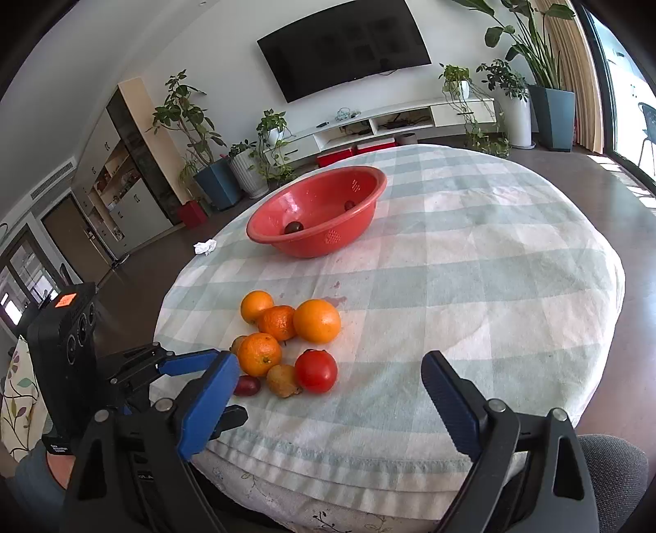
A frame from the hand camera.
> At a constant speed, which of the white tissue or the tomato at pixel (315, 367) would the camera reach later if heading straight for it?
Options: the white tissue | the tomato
the white tissue
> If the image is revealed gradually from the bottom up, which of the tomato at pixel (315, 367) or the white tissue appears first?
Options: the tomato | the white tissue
the tomato
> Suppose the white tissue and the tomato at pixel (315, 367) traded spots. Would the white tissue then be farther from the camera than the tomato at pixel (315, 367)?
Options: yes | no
no
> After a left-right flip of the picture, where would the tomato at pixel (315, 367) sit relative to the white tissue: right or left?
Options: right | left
left
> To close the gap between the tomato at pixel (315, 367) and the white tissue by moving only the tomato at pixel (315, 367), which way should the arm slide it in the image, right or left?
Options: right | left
left
